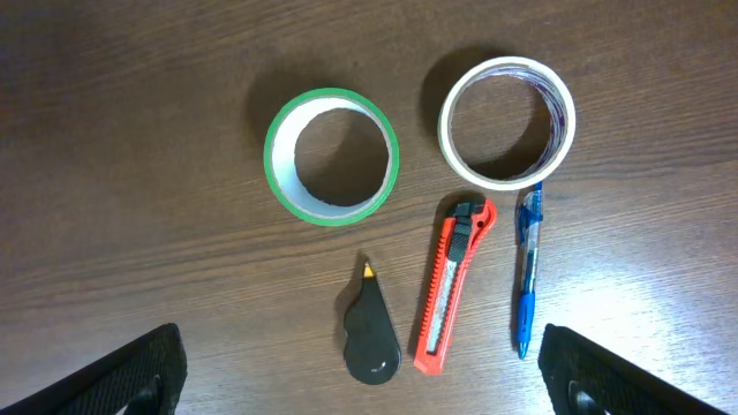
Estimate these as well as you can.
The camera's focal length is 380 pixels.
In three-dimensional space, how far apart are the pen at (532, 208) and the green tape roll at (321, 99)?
approx 17.3 centimeters
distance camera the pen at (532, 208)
About 28.0 centimeters.
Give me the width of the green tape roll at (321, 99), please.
Just about 8.8 centimeters.
